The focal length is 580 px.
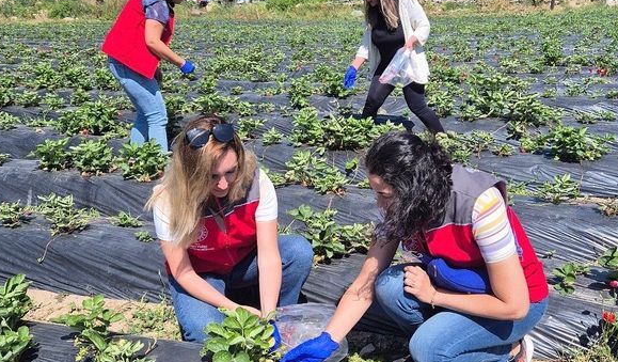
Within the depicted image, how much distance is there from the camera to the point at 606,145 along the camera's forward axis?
480 cm

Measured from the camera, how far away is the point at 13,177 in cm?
439

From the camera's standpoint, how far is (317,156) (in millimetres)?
4716

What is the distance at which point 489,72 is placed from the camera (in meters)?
8.19

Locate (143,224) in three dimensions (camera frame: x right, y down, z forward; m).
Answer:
(-1.06, 0.28, 3.74)

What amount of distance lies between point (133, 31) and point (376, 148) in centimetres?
297

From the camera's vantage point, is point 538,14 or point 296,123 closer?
point 296,123

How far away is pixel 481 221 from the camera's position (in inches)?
81.7

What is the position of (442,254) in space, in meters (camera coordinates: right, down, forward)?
(0.53, 0.29, 2.30)

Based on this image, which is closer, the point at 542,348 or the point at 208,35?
the point at 542,348

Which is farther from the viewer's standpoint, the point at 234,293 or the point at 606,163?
the point at 606,163

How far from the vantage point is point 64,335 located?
2.36 meters

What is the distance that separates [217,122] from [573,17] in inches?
798

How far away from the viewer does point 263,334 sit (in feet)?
6.85

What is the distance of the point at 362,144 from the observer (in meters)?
4.70

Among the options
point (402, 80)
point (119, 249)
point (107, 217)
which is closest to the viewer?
point (119, 249)

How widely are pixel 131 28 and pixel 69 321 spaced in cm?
286

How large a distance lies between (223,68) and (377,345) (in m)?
7.31

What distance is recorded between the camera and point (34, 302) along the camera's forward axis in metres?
3.38

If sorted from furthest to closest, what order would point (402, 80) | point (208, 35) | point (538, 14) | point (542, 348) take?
1. point (538, 14)
2. point (208, 35)
3. point (402, 80)
4. point (542, 348)

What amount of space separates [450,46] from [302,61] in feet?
11.1

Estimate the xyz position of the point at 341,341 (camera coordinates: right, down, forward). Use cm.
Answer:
(13, 64, 235)

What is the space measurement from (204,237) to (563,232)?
209 centimetres
